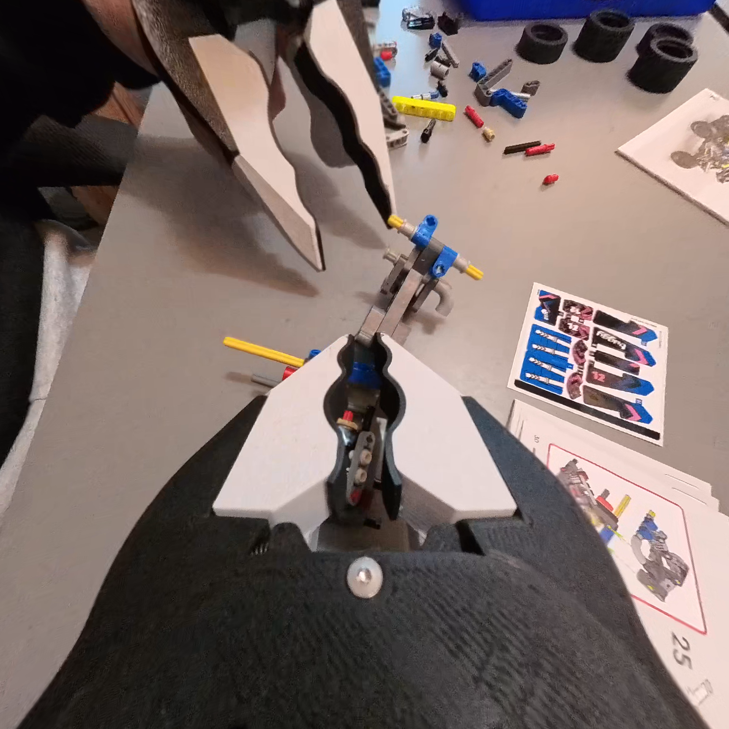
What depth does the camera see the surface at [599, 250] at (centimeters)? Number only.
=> 21.4
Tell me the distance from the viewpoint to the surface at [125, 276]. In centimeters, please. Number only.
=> 19.4
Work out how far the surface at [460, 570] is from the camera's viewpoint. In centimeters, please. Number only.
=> 5.1
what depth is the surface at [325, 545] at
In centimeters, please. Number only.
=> 14.2
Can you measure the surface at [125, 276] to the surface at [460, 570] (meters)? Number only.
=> 0.238
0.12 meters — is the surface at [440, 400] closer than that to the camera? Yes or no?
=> Yes.
